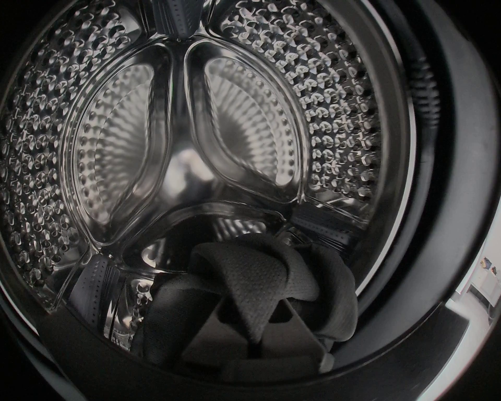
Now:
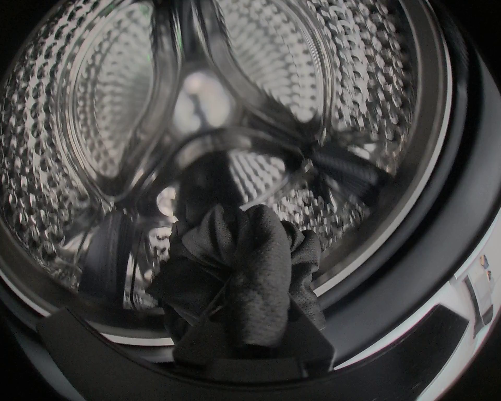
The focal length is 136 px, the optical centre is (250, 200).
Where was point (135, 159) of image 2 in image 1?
[125, 214]
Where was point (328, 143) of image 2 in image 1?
[306, 203]
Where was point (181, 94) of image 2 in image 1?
[171, 165]
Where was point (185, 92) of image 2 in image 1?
[174, 165]
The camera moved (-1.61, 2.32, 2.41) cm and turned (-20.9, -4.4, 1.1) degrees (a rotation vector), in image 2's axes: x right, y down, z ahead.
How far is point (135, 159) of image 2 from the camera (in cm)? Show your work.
Same point in image 1: (125, 214)
Lens distortion: too large to triangulate
Depth ≈ 17.3 cm
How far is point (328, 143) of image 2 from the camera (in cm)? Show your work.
Same point in image 1: (306, 203)
Lens distortion: too large to triangulate
Depth ≈ 24.5 cm
